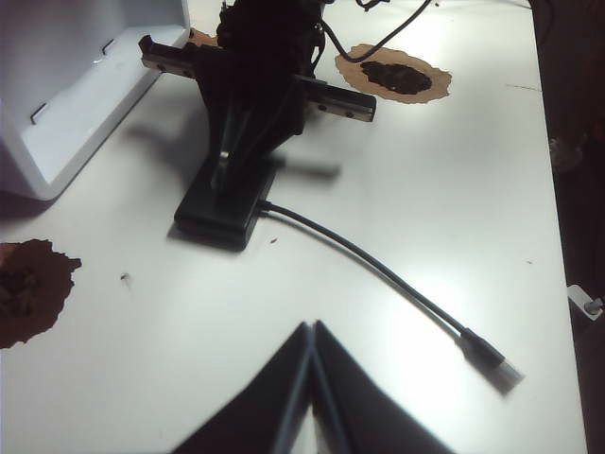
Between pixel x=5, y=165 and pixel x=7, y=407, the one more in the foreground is pixel x=7, y=407.
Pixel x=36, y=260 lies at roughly 29.0 cm from the camera.
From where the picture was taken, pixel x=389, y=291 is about 27.8 cm away.
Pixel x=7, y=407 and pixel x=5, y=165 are 14.8 cm apart.
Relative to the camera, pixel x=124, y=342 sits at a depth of 25.9 cm.
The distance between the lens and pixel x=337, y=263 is 28.9 cm.
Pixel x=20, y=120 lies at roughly 32.1 cm from the camera.
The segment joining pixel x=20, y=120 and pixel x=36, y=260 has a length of 11.2 cm.
